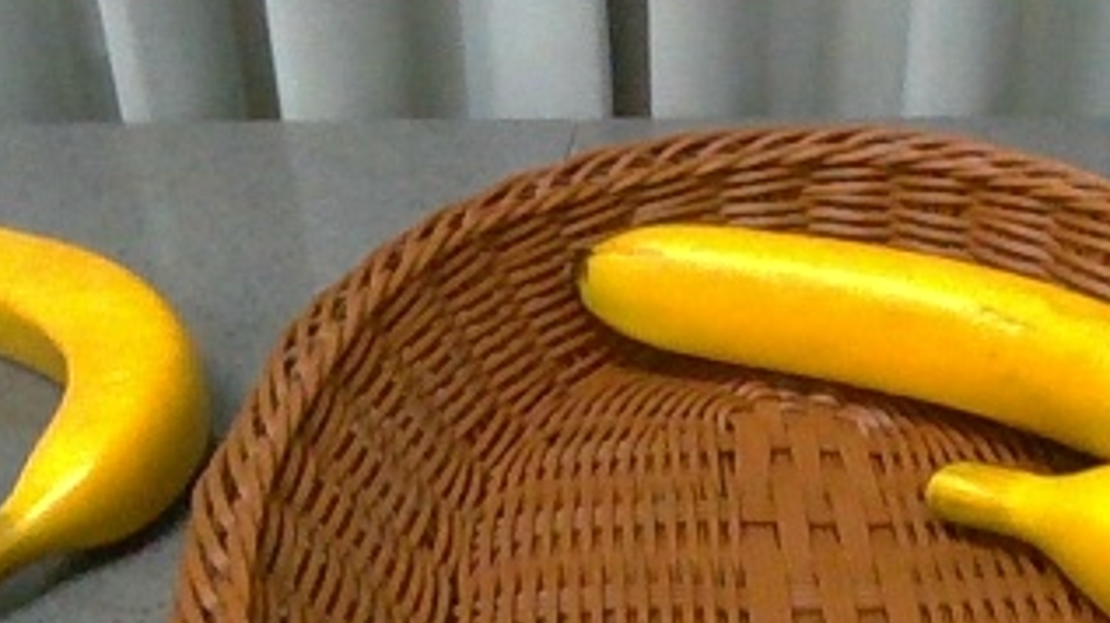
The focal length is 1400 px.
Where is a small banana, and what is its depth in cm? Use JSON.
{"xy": [1031, 355], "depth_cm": 35.3}
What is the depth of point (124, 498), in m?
0.36
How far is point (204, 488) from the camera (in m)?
0.28
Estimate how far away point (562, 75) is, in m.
0.64
